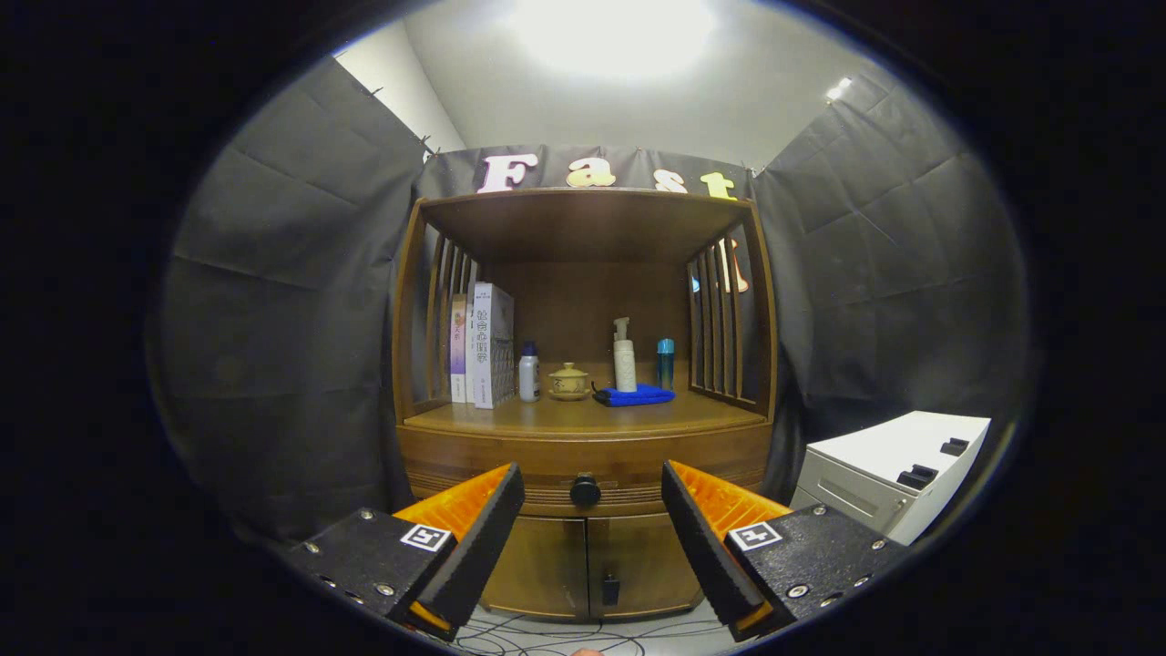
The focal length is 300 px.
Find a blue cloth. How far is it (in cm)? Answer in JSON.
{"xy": [649, 394], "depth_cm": 56.2}
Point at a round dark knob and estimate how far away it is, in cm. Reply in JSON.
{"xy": [585, 490], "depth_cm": 30.9}
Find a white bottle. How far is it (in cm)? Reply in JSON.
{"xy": [625, 356], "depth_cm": 64.1}
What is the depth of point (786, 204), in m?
1.061
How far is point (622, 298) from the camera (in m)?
0.743
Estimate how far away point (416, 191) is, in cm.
113.0
